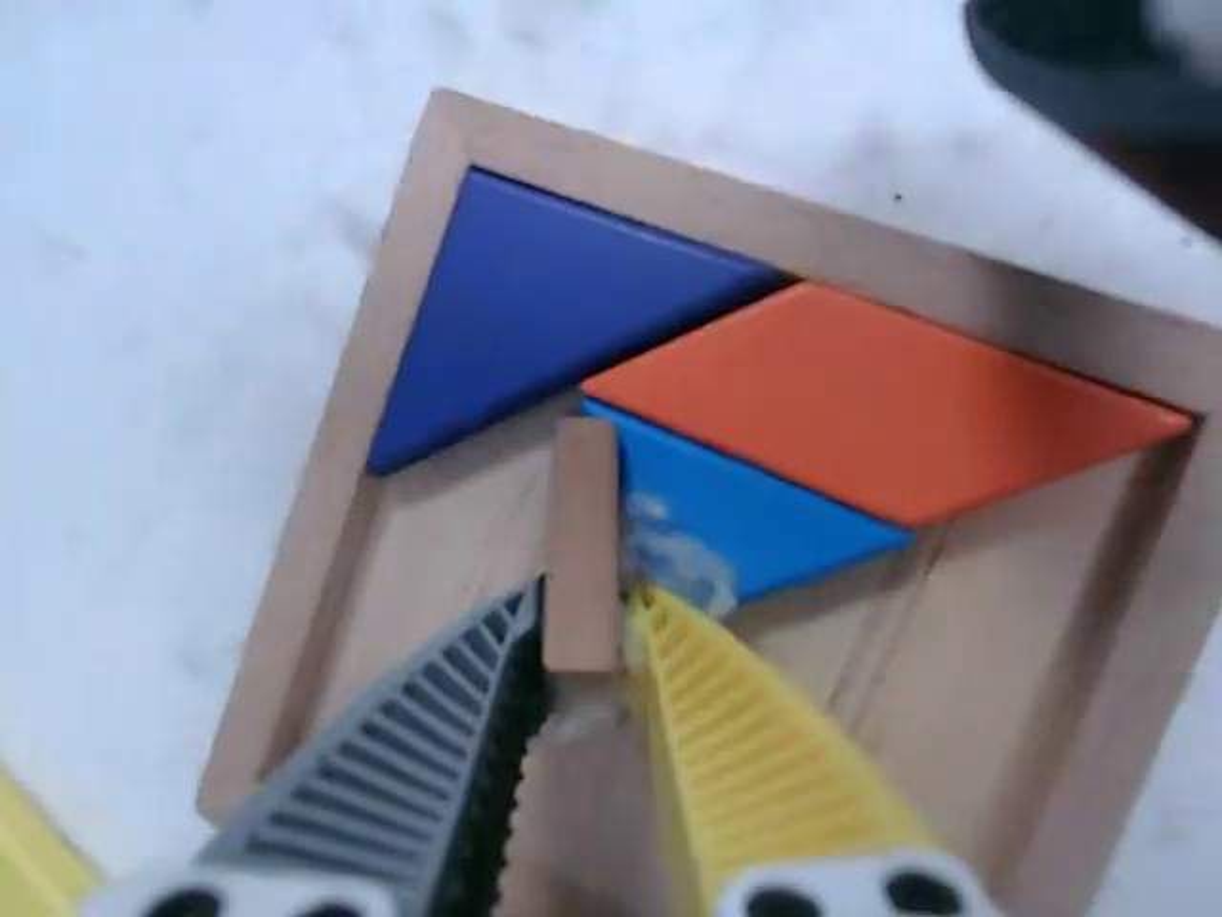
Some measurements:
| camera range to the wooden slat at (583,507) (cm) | 11 |
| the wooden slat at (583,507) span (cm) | 3 |
